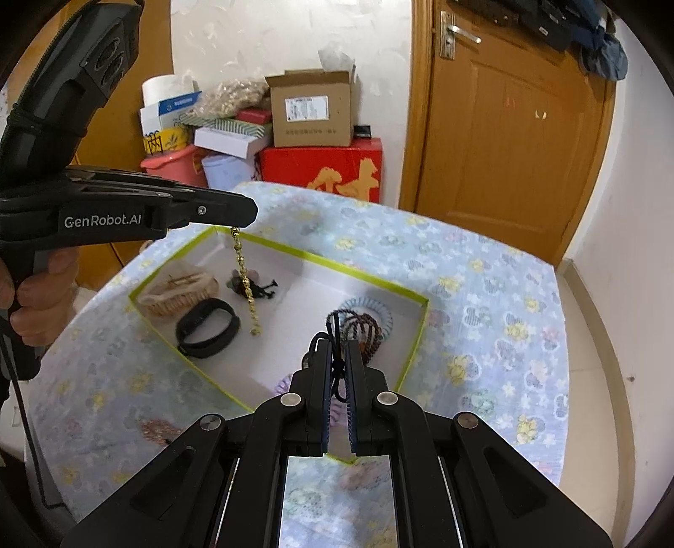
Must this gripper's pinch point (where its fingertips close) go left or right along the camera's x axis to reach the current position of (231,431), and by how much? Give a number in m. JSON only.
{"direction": "left", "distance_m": 0.032}

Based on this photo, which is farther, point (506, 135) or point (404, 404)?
point (506, 135)

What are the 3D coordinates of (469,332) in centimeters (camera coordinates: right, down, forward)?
(13.1, 4.8, 22.6)

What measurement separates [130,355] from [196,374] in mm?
94

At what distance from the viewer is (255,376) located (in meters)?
0.199

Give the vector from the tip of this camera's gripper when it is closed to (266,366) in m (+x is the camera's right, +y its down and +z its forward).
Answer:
(-0.060, 0.034, 0.077)

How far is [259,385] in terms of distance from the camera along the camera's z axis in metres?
0.194

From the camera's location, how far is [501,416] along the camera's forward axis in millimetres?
163

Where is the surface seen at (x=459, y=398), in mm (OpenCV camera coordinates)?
(101, 95, 180)

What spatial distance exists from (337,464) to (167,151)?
3.122 ft

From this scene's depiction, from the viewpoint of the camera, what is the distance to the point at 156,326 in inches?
9.06

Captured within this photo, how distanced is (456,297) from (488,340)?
60 mm

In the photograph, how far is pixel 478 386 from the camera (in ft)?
0.611

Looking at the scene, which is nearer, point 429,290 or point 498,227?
point 429,290

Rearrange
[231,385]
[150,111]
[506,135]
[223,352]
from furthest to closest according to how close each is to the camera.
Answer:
[506,135] > [150,111] > [223,352] > [231,385]

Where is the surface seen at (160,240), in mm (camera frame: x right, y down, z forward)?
(-286, -68, 349)

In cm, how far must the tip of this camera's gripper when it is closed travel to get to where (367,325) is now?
9.5

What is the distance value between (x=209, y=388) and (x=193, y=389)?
15mm

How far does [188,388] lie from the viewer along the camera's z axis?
18.7cm

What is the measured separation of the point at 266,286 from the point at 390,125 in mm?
808

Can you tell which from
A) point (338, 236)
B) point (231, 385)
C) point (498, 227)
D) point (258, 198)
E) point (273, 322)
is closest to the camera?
point (231, 385)

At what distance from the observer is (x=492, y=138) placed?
0.690m

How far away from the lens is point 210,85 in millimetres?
716

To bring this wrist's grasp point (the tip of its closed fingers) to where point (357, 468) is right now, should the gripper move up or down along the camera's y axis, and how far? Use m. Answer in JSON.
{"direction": "down", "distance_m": 0.093}

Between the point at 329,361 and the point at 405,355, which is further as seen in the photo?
the point at 405,355

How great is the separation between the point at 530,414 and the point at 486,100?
91.2 cm

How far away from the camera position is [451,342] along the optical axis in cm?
22.0
